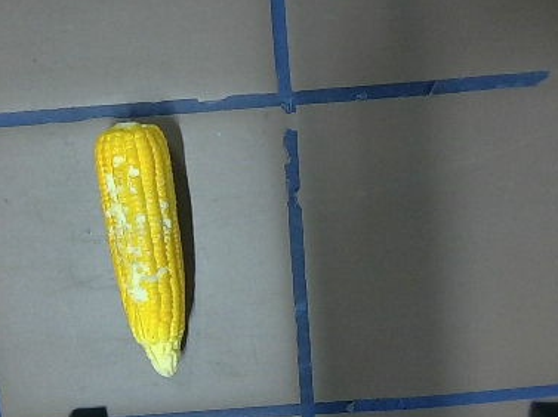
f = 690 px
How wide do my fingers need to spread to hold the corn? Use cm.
4.4

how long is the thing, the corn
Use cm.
18.0

